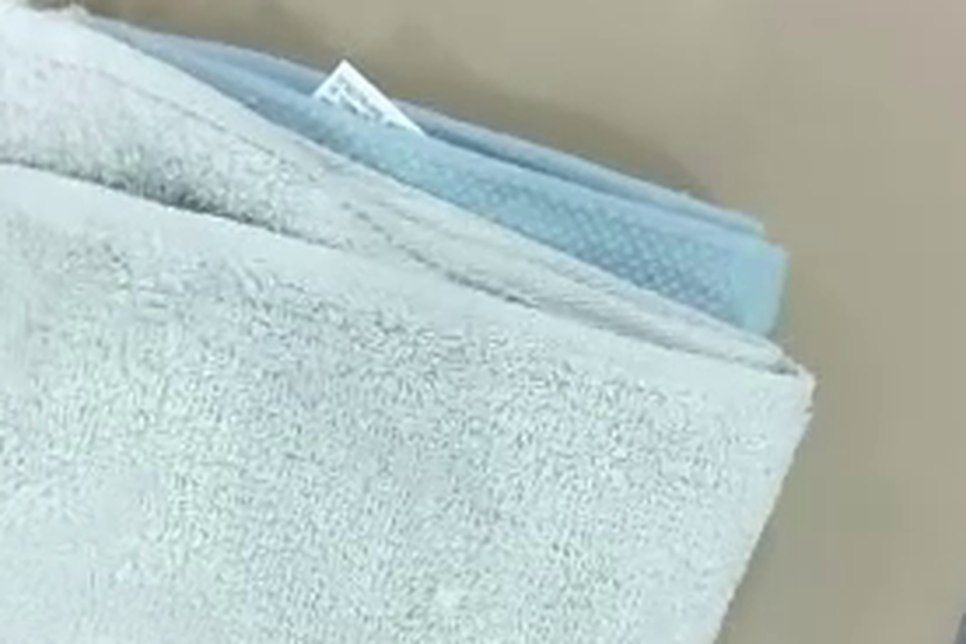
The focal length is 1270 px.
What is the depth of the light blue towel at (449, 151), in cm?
24.0
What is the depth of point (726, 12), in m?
0.243
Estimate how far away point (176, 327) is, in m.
0.214
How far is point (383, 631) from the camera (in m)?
0.229
